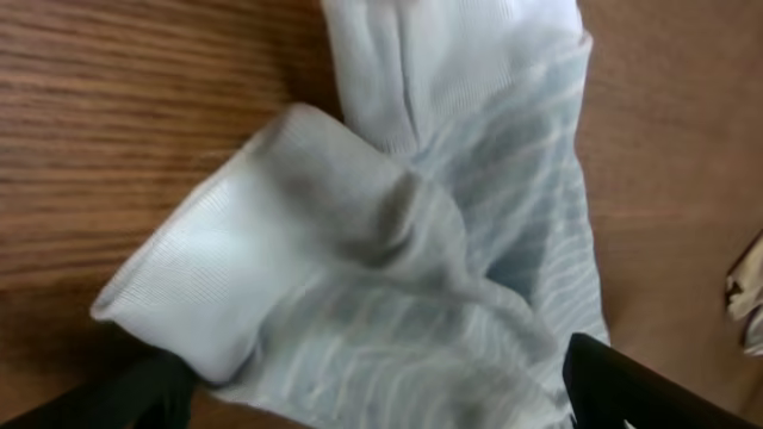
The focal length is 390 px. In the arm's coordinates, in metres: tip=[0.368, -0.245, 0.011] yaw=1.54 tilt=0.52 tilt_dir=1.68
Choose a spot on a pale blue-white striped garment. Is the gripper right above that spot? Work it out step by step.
Pale blue-white striped garment: at (364, 278)
Where the gripper would land: (346, 312)
Gap right in the image ≈ 0.006 m
Gap up in the image ≈ 0.010 m
Image right, in the arm's axes = (cos(yaw), sin(yaw)) = (cos(1.54), sin(1.54)) = (0.031, 1.000)
Image up, in the arm's axes = (-sin(yaw), cos(yaw)) = (-1.000, 0.031)
Move = gap right × image right + gap up × image up = 0.006 × (0.031, 1.000) + 0.010 × (-1.000, 0.031) = (-0.010, 0.006) m
New position = tip + move = (0.368, -0.245) + (-0.010, 0.006) = (0.358, -0.239) m
Distance to move = √((-0.010)² + 0.006²) = 0.012 m
Lined up (within 0.02 m)? 0.012 < 0.02, so yes
